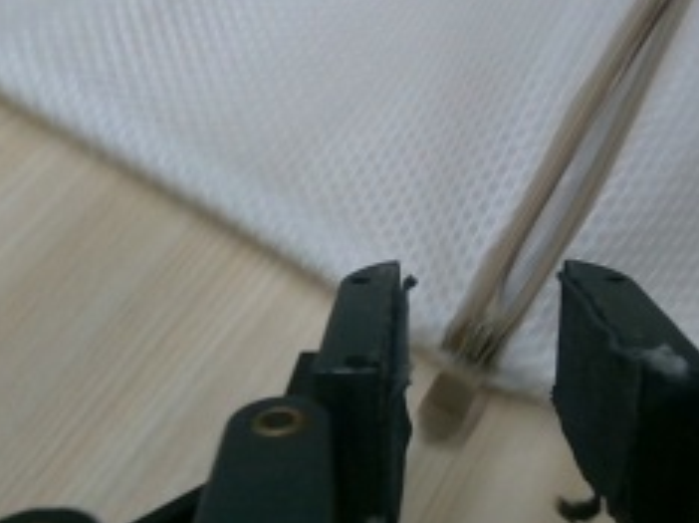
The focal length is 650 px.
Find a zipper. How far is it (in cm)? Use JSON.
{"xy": [521, 261], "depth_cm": 16.1}
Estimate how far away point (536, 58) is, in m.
0.20
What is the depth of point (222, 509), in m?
0.06
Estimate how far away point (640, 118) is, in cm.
18.3
